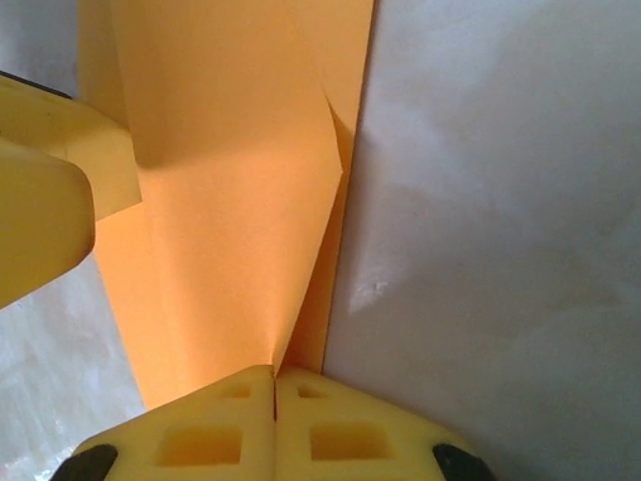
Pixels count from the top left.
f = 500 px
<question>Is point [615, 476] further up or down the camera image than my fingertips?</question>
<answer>down</answer>
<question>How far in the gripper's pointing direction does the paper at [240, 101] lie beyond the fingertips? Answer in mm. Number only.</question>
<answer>18</answer>
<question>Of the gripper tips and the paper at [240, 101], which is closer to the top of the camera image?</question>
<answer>the paper at [240, 101]</answer>
